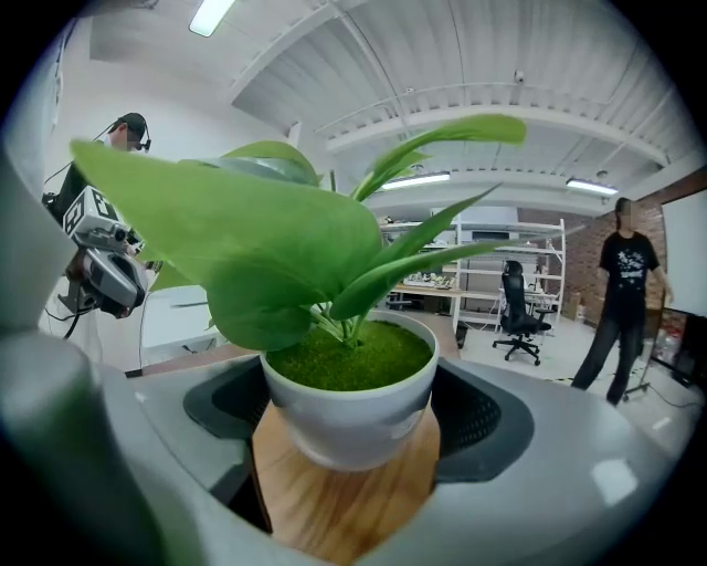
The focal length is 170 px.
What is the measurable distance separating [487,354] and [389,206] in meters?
3.537

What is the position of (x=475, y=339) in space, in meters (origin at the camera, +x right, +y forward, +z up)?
(1.918, 2.140, -0.901)

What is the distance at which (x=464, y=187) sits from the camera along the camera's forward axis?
2.891m

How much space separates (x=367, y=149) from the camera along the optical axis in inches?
95.12

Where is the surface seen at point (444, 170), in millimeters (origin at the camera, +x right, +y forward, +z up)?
(1880, 2726, 2182)

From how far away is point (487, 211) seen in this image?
335.3 centimetres

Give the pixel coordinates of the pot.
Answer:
(351, 408)

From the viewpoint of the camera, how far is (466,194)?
2895 millimetres

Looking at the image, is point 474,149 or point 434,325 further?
point 474,149

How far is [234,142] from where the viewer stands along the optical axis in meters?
1.285

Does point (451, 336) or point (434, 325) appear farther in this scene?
point (434, 325)

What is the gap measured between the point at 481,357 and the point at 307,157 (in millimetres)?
3480

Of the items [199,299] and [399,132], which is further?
[399,132]

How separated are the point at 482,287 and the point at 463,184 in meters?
2.541

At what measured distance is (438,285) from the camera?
218.4cm

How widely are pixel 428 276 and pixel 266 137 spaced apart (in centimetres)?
302.7

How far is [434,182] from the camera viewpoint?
10.454 ft

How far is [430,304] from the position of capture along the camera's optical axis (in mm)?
2852
